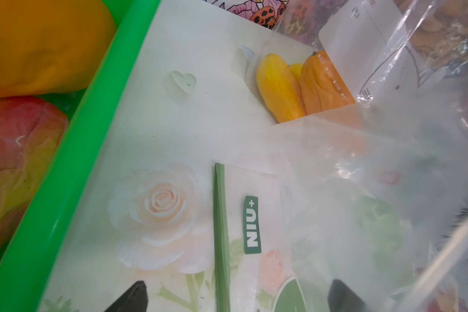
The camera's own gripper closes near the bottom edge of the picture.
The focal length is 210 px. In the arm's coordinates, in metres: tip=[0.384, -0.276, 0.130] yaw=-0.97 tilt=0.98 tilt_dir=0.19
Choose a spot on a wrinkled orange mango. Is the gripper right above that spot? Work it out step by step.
Wrinkled orange mango: pixel (325, 92)
Going straight down, the gripper lands at: (173, 281)
Offset right in the image ≈ 0.151 m
Offset up in the image ≈ 0.215 m
Image right, in the arm's axes = (cos(yaw), sin(yaw)) = (cos(-0.97), sin(-0.97)) = (0.565, -0.825)
Image up, in the arm's axes = (-sin(yaw), cos(yaw)) = (0.825, 0.565)
Move = offset right × image right + offset up × image up = 0.151 × (0.565, -0.825) + 0.215 × (0.825, 0.565) = (0.263, -0.003) m
New position = tip + move = (0.384, -0.276) + (0.263, -0.003) = (0.647, -0.279) m
Length of the move = √(0.263² + (-0.003)²) = 0.263 m
Lined up (within 0.02 m)? 0.263 ≥ 0.02, so no
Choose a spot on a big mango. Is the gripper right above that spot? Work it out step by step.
Big mango: pixel (7, 139)
Going straight down, the gripper lands at: (173, 281)
Offset right in the image ≈ -0.124 m
Offset up in the image ≈ 0.080 m
Image right, in the arm's axes = (cos(yaw), sin(yaw)) = (cos(-0.97), sin(-0.97)) = (0.565, -0.825)
Image up, in the arm's axes = (-sin(yaw), cos(yaw)) = (0.825, 0.565)
Move = offset right × image right + offset up × image up = -0.124 × (0.565, -0.825) + 0.080 × (0.825, 0.565) = (-0.004, 0.147) m
New position = tip + move = (0.384, -0.276) + (-0.004, 0.147) = (0.380, -0.129) m
Length of the move = √((-0.004)² + 0.147²) = 0.147 m
Lined up (within 0.02 m)? 0.147 ≥ 0.02, so no
